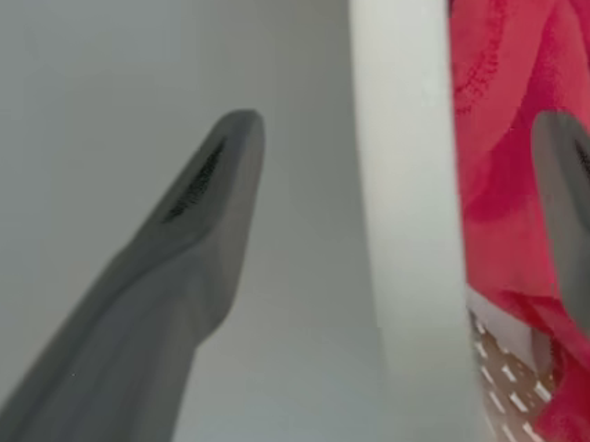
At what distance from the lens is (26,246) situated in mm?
241

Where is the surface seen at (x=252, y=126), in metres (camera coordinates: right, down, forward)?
(-0.007, -0.015, 0.104)

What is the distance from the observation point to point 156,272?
82mm

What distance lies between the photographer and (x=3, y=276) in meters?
0.242

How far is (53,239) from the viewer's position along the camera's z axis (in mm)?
240

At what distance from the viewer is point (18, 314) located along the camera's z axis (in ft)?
0.800

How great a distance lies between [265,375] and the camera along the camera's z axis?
9.55 inches

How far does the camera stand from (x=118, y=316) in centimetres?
7.7

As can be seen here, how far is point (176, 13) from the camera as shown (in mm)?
227

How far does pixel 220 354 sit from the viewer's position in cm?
24.2
